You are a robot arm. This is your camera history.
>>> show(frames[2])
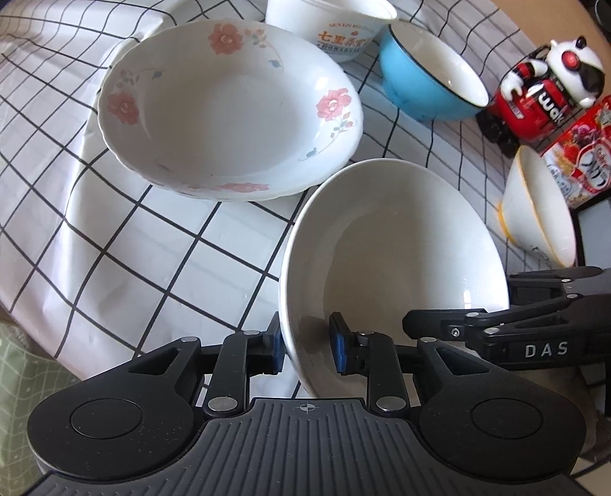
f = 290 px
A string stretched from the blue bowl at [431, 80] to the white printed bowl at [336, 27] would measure 10.1 centimeters.
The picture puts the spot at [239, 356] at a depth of 8.2 centimeters.
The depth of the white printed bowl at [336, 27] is 20.5 centimeters.
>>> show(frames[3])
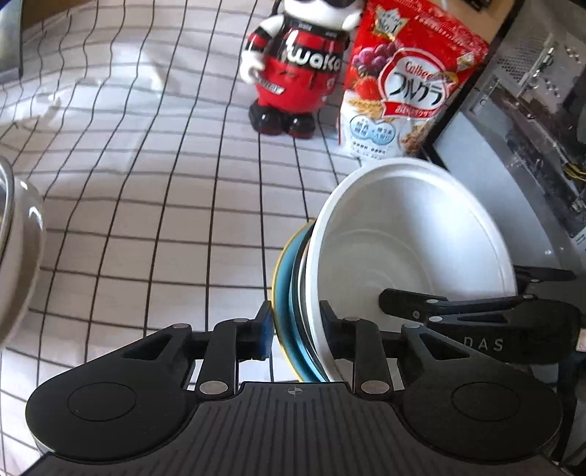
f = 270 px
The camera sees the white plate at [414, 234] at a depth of 16.6 centimeters.
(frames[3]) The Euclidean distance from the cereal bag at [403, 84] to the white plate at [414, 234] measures 22.1 centimeters.
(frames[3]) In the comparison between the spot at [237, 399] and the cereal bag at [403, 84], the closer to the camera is the spot at [237, 399].
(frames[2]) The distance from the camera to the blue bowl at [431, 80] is 20.7 centimeters.
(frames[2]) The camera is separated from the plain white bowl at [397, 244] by 18.9 centimeters.
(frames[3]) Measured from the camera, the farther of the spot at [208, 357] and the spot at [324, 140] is the spot at [324, 140].
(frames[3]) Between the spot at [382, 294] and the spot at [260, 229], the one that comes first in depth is the spot at [382, 294].
